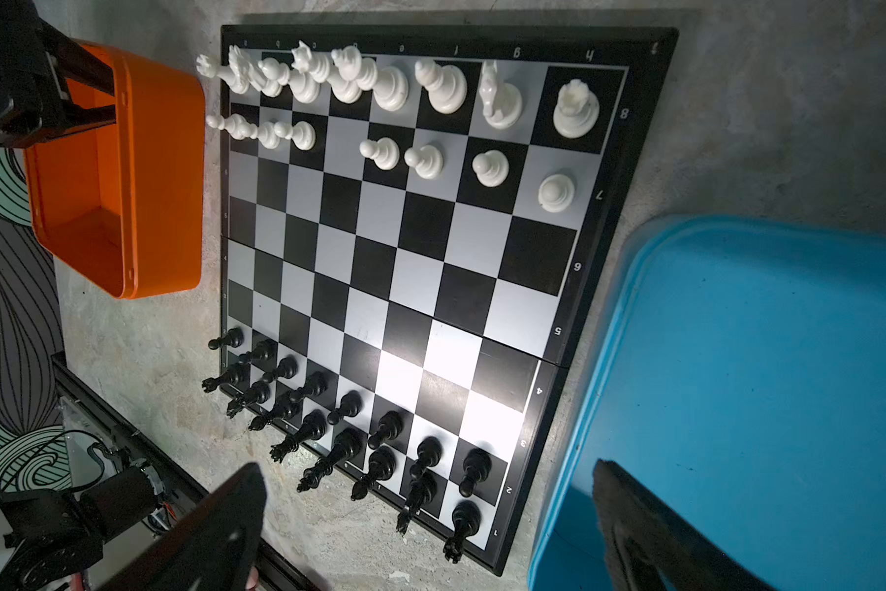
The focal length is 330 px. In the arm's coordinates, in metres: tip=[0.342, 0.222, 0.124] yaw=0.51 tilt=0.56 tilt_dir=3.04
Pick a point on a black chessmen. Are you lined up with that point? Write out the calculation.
Black chessmen: pixel (467, 518)
Spot straight below the gripper: (507, 361)
Gap right in the picture ≈ -0.020 m
Gap up in the picture ≈ -0.097 m
Picture right, in the arm's axes = (cos(yaw), sin(yaw)) = (cos(0.51), sin(0.51)) = (0.873, 0.488)
Picture up, in the arm's axes = (-sin(yaw), cos(yaw)) = (-0.488, 0.873)
Move = gap right * picture right + gap up * picture up = -0.020 * (0.873, 0.488) + (-0.097) * (-0.488, 0.873) = (0.030, -0.094) m
Target = tip + move = (0.342, 0.222) + (0.030, -0.094) = (0.372, 0.128) m
Distance to move = sqrt(0.030^2 + (-0.094)^2) = 0.099 m
Lined up (within 0.02 m)? 0.099 >= 0.02, so no
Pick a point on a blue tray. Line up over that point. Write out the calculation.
Blue tray: pixel (733, 403)
Spot straight below the gripper: (507, 361)
Gap right in the picture ≈ 0.101 m
Gap up in the picture ≈ -0.007 m
Picture right, in the arm's axes = (cos(yaw), sin(yaw)) = (cos(0.51), sin(0.51)) = (0.873, 0.488)
Picture up, in the arm's axes = (-sin(yaw), cos(yaw)) = (-0.488, 0.873)
Move = gap right * picture right + gap up * picture up = 0.101 * (0.873, 0.488) + (-0.007) * (-0.488, 0.873) = (0.092, 0.043) m
Target = tip + move = (0.342, 0.222) + (0.092, 0.043) = (0.434, 0.265) m
Distance to move = sqrt(0.092^2 + 0.043^2) = 0.102 m
Lined up before moving (within 0.02 m)? 0.102 >= 0.02, so no
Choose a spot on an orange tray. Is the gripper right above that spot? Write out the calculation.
Orange tray: pixel (123, 167)
Spot straight below the gripper: (507, 361)
Gap right in the picture ≈ -0.280 m
Gap up in the picture ≈ 0.113 m
Picture right, in the arm's axes = (cos(yaw), sin(yaw)) = (cos(0.51), sin(0.51)) = (0.873, 0.488)
Picture up, in the arm's axes = (-sin(yaw), cos(yaw)) = (-0.488, 0.873)
Move = gap right * picture right + gap up * picture up = -0.280 * (0.873, 0.488) + 0.113 * (-0.488, 0.873) = (-0.300, -0.038) m
Target = tip + move = (0.342, 0.222) + (-0.300, -0.038) = (0.042, 0.184) m
Distance to move = sqrt((-0.300)^2 + (-0.038)^2) = 0.302 m
Lined up (within 0.02 m)? 0.302 >= 0.02, so no
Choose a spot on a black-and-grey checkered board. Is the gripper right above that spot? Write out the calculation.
Black-and-grey checkered board: pixel (415, 284)
Spot straight below the gripper: (507, 361)
Gap right in the picture ≈ -0.055 m
Gap up in the picture ≈ 0.037 m
Picture right, in the arm's axes = (cos(yaw), sin(yaw)) = (cos(0.51), sin(0.51)) = (0.873, 0.488)
Picture up, in the arm's axes = (-sin(yaw), cos(yaw)) = (-0.488, 0.873)
Move = gap right * picture right + gap up * picture up = -0.055 * (0.873, 0.488) + 0.037 * (-0.488, 0.873) = (-0.066, 0.005) m
Target = tip + move = (0.342, 0.222) + (-0.066, 0.005) = (0.276, 0.227) m
Distance to move = sqrt((-0.066)^2 + 0.005^2) = 0.066 m
Lined up (within 0.02 m)? 0.066 >= 0.02, so no
